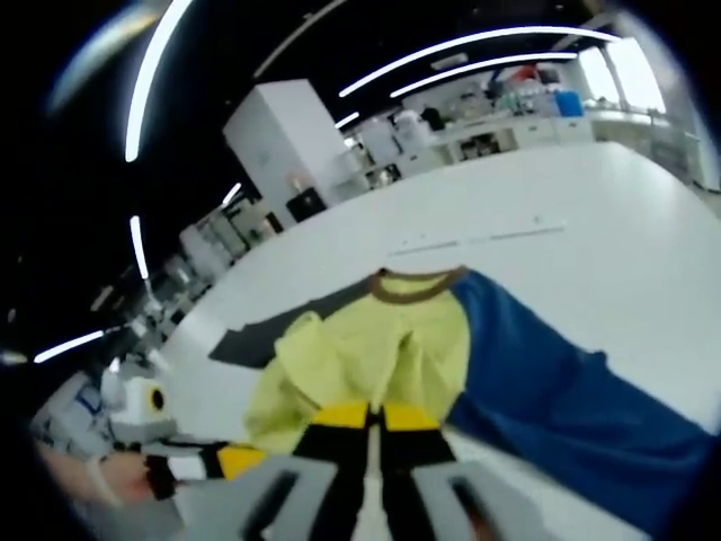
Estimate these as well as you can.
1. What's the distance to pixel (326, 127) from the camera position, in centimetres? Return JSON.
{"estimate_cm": 260.9}
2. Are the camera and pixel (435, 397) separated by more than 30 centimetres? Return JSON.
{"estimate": false}
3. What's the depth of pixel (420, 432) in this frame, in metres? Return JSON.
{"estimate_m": 0.081}
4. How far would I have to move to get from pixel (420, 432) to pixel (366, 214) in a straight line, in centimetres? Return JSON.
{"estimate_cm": 70.8}
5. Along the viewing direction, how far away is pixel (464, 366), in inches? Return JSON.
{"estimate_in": 6.9}
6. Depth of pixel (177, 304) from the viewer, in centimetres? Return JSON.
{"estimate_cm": 393.0}
